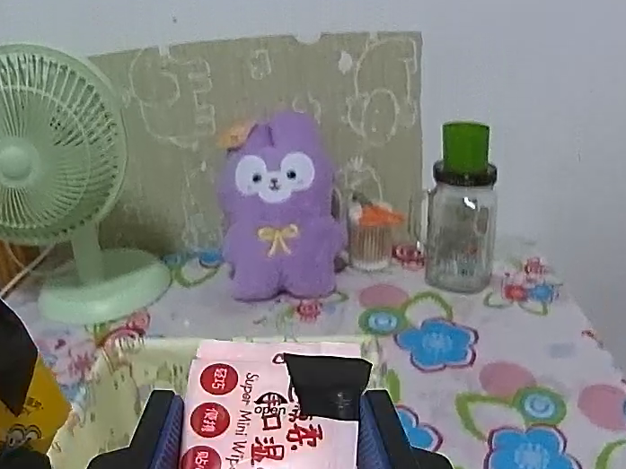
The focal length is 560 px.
To check whether a tray fits between them, you run a ruler from the green fan toward the green lid. Which way in the picture does it point, right or left?
right

Slicing the image top to bottom at a point between the green lid and the green fan, would the green lid be in the left or right half?
right

